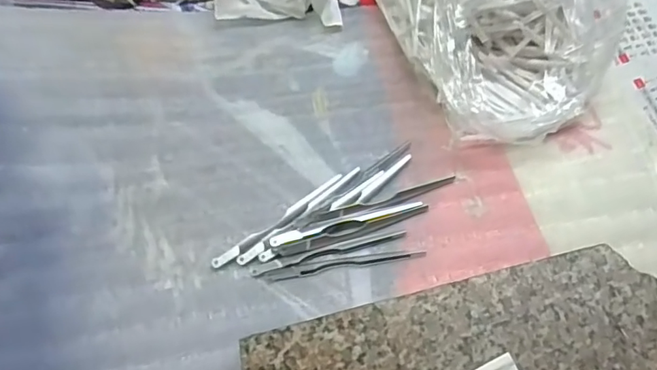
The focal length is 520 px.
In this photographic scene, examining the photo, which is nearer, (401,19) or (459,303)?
(459,303)

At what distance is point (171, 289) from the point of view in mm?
349

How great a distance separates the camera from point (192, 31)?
1.466ft

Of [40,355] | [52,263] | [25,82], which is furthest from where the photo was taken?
[25,82]

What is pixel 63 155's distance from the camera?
0.40 m

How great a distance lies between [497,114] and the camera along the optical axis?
0.38m

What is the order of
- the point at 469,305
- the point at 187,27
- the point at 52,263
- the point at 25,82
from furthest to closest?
the point at 187,27
the point at 25,82
the point at 52,263
the point at 469,305

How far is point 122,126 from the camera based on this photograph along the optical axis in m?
0.42

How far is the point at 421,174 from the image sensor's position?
36.9 cm

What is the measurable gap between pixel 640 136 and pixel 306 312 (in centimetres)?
27.9

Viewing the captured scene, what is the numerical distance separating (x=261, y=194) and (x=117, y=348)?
0.427 ft

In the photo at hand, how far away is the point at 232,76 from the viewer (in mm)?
433

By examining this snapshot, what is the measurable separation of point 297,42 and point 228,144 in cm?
11.0

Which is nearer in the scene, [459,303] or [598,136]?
[459,303]

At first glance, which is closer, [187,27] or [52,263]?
[52,263]

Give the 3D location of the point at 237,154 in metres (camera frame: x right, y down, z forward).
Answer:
(-0.063, -0.021, 0.396)

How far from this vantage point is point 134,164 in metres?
0.40

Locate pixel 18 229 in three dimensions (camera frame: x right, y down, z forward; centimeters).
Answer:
(-19.7, 3.1, 37.2)

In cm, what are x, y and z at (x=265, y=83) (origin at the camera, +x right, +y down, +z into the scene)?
(-4.6, -7.9, 42.8)

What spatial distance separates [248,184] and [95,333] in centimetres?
13.2

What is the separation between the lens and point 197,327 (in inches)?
13.09

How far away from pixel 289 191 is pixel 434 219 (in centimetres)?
10.4

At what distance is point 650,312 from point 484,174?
14.3 cm
